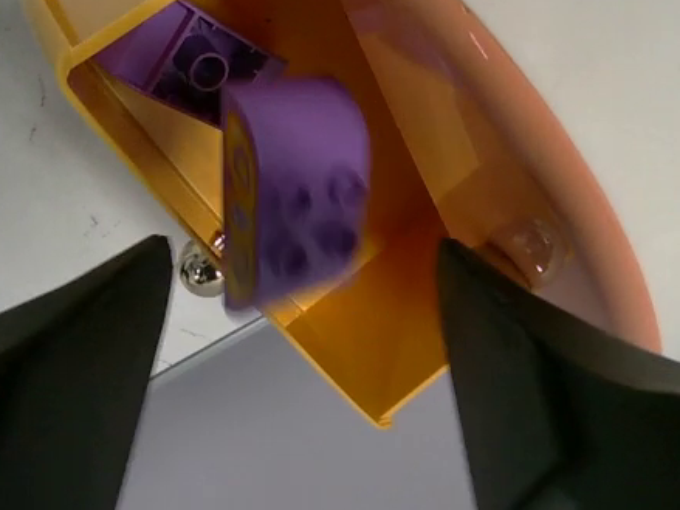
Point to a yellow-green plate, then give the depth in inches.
Not in frame
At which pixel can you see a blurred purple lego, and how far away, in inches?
(296, 186), 5.2 inches
